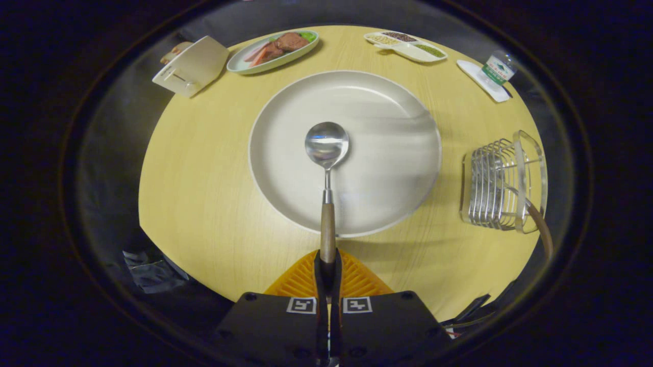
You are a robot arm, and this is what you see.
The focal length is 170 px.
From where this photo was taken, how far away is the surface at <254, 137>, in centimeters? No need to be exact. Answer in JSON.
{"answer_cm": 17}

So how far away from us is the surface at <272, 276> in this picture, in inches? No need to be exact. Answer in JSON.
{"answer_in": 7}

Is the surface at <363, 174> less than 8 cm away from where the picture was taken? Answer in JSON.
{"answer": false}

